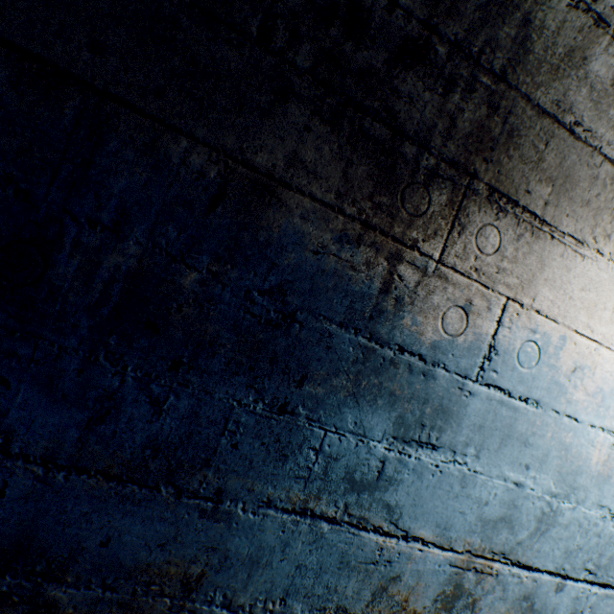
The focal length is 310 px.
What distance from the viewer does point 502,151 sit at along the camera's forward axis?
1111 millimetres

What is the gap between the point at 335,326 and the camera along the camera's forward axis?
101cm

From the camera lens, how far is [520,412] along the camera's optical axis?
1.21 meters

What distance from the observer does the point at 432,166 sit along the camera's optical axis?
105cm

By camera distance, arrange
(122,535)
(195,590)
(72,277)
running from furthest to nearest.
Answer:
(195,590), (122,535), (72,277)

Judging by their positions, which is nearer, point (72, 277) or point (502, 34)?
point (72, 277)

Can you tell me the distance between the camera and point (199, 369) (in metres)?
0.91

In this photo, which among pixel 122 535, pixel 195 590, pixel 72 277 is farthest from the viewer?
pixel 195 590

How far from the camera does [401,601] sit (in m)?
1.14

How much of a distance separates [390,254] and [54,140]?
1.00 metres

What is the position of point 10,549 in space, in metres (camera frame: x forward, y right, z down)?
(0.83, -0.80, 0.65)

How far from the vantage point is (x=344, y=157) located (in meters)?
0.98

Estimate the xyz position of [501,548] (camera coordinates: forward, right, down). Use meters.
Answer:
(1.24, 0.78, 0.97)

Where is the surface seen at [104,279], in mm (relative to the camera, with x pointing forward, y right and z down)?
(840, -555, -75)

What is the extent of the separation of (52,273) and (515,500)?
180cm

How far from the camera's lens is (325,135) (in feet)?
3.14

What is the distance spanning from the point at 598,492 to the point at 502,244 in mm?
1204

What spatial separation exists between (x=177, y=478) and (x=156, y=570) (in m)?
0.29

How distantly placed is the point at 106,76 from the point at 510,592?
2296 mm

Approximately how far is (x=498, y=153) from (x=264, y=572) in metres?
1.65

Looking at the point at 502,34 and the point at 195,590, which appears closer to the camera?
the point at 195,590

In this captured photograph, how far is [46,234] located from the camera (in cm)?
80

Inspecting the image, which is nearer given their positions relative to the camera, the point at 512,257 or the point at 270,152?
the point at 270,152
